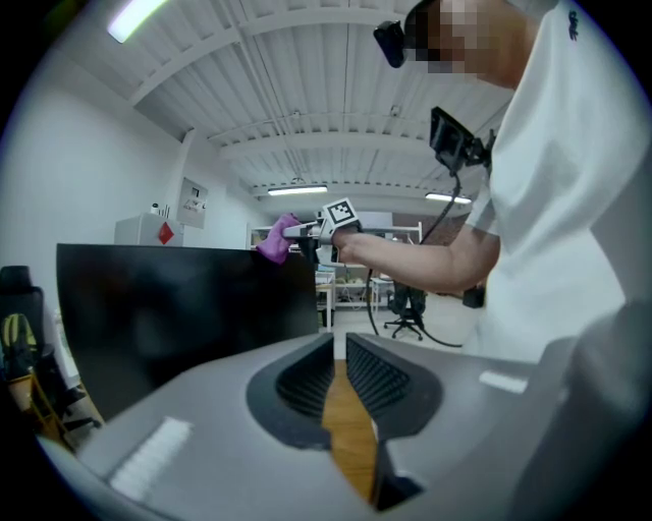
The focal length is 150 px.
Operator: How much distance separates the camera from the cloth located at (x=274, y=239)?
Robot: about 14.7 inches
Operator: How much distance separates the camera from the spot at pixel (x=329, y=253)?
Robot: about 14.1 inches
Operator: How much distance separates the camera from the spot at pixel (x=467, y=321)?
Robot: about 80.1 inches
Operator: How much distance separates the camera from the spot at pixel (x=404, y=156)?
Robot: about 82.6 inches
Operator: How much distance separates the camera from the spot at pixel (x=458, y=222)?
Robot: about 138.1 inches
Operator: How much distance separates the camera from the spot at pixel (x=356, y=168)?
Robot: about 101.0 inches
